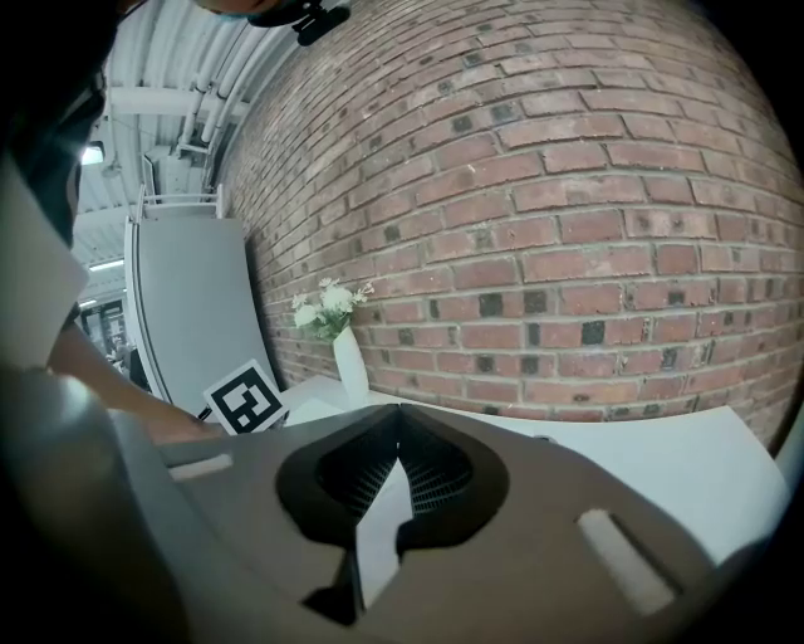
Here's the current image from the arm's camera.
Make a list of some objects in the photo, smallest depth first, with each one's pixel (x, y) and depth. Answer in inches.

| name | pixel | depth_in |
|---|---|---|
| black white marker board | [244, 401] | 5.5 |
| white flower bouquet | [327, 318] | 16.6 |
| white vase | [349, 361] | 19.2 |

